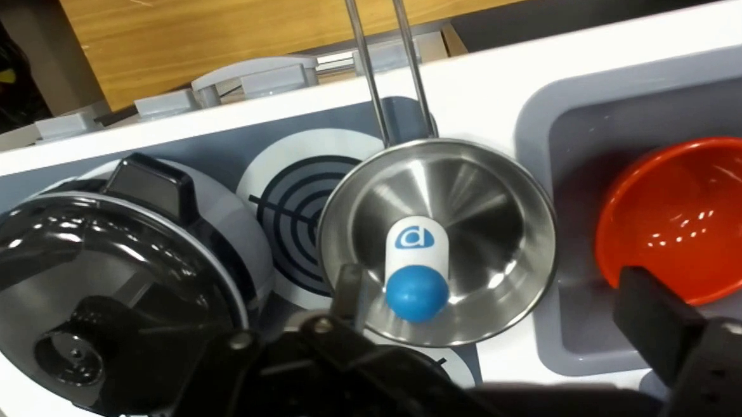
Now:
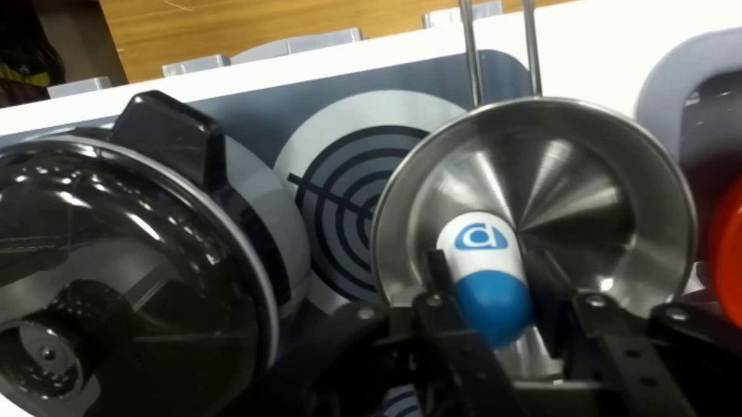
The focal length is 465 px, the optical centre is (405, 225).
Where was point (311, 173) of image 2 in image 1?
[267, 194]
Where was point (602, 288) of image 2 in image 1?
[506, 271]
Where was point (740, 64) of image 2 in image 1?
[586, 102]
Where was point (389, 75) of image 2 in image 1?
[321, 117]
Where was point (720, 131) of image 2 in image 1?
[605, 134]
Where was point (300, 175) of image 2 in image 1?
[259, 196]
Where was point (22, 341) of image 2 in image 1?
[54, 346]
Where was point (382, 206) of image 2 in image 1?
[322, 222]
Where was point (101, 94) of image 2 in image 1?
[89, 139]
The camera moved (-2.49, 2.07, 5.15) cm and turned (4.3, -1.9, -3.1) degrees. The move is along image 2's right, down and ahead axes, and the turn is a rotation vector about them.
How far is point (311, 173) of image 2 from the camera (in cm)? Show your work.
Same point in image 1: (267, 194)
Lens distortion: small
Corrected for the turn = (267, 194) rotated by (-4.3, 1.9, 3.1) degrees = (285, 222)
Parallax in y = 222 - 173 = 49 px
Pixels from centre = 222 - 225 = -3 px
Depth = (focal length * move down - pixels from centre * move ahead) / parallax = (465 * 2.07 - (-3) * 5.15) / 49 = (962.55 - (-15.45)) / 49 = 978 / 49 = 20.0 cm
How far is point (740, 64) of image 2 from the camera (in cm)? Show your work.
Same point in image 1: (586, 102)
Lens distortion: small
Corrected for the turn = (586, 102) rotated by (-4.3, 1.9, 3.1) degrees = (606, 148)
Parallax in x = 606 - 740 = -134 px
Pixels from centre = 606 - 405 = 201 px
Depth = (focal length * move right - pixels from centre * move ahead) / parallax = (465 * (-2.49) - 201 * 5.15) / (-134) = (-1157.85 - 1035.15) / (-134) = -2193 / (-134) = 16.4 cm
